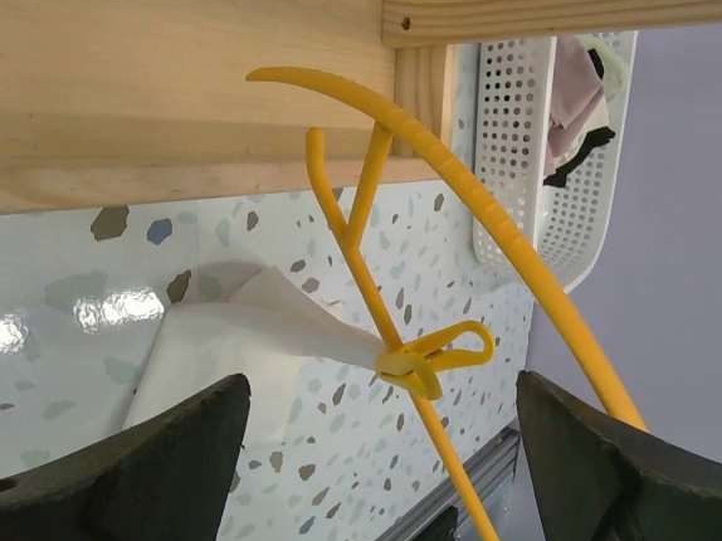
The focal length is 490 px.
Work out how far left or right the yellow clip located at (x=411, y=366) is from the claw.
About 0.3 inches right, I think.
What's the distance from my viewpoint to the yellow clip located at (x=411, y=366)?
Roughly 7.2 inches.
